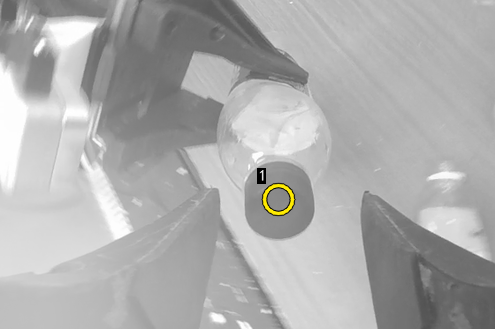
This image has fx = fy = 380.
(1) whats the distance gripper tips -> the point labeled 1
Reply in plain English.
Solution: The straight-line distance between the gripper tips and the point labeled 1 is 0.9cm.
